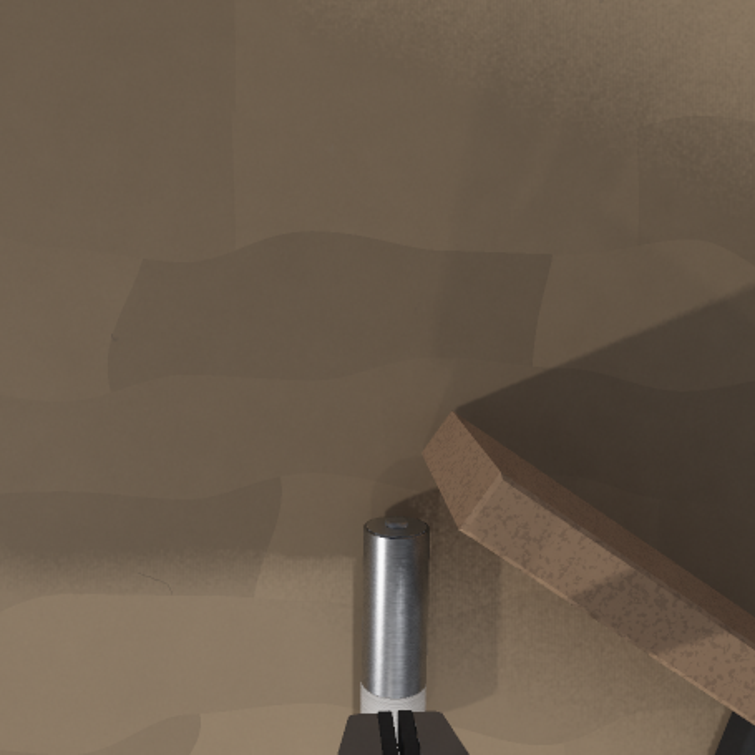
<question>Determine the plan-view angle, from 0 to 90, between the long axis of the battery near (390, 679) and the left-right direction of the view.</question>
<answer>89°.</answer>
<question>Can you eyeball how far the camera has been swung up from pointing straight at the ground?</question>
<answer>10°.</answer>
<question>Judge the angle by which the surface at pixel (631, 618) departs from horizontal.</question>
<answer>0°.</answer>
